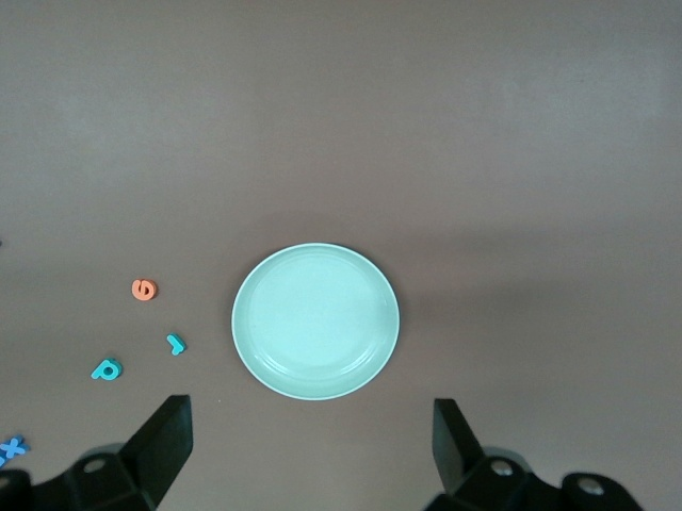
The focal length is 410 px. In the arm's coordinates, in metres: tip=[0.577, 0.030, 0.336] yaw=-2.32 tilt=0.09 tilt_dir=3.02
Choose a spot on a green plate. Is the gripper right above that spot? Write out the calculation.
Green plate: pixel (317, 320)
Going straight down, the gripper lands at: (316, 256)
Offset right in the picture ~ -0.002 m
Offset up in the picture ~ -0.083 m
Picture right, in the arm's axes = (cos(yaw), sin(yaw)) = (cos(-2.32), sin(-2.32)) = (-0.681, -0.732)
Picture up, in the arm's axes = (-sin(yaw), cos(yaw)) = (0.732, -0.681)
Move = offset right * picture right + offset up * picture up = -0.002 * (-0.681, -0.732) + (-0.083) * (0.732, -0.681) = (-0.059, 0.058) m
Goal = tip + move = (0.577, 0.030) + (-0.059, 0.058) = (0.518, 0.088) m
Distance to move = sqrt((-0.059)**2 + 0.058**2) = 0.083 m
Lined up (within 0.02 m)? 0.083 >= 0.02, so no
